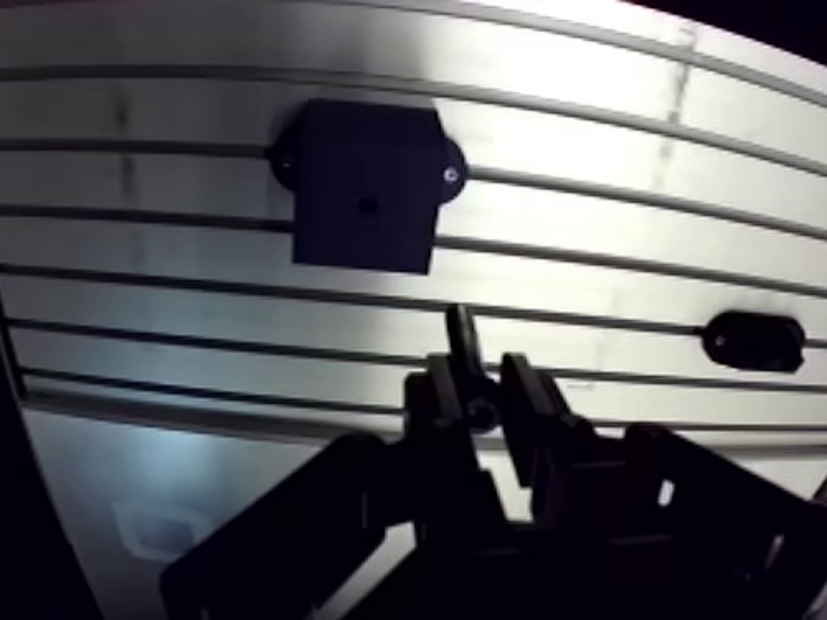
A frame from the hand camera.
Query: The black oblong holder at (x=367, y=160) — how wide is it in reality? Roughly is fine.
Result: 11 cm
